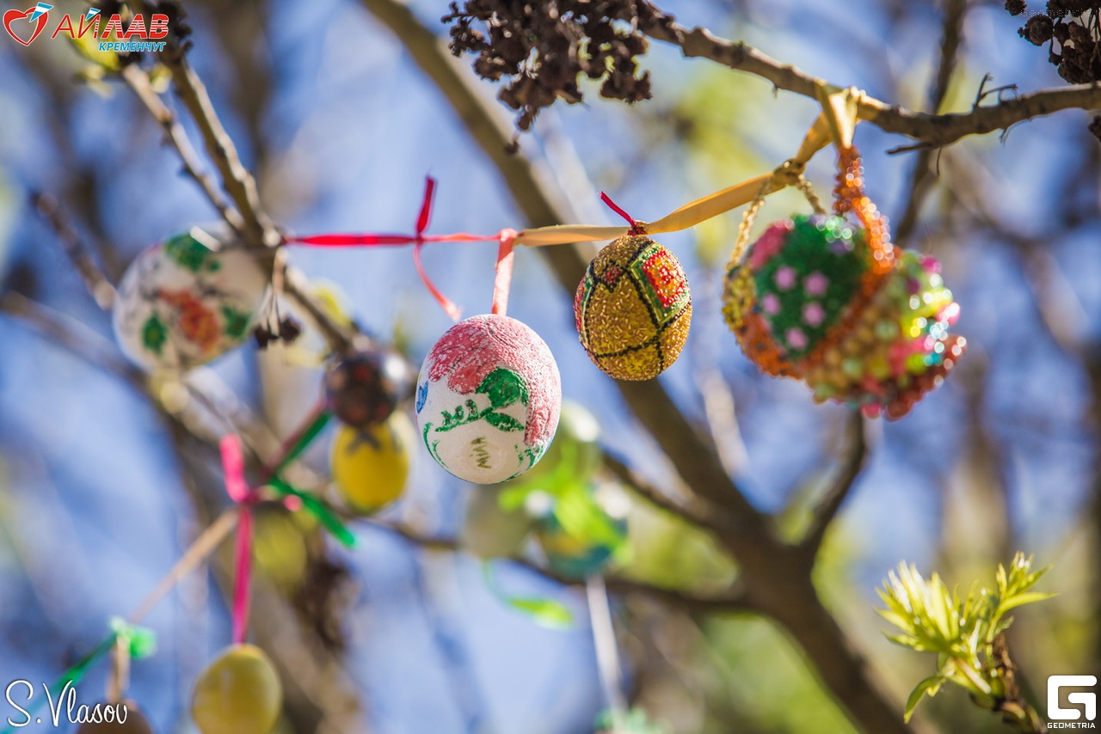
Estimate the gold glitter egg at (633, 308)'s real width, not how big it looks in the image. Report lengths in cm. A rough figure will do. 4 cm.
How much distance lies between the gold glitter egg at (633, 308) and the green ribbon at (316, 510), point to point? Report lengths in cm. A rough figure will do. 23 cm.
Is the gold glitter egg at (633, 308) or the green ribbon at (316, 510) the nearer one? The gold glitter egg.
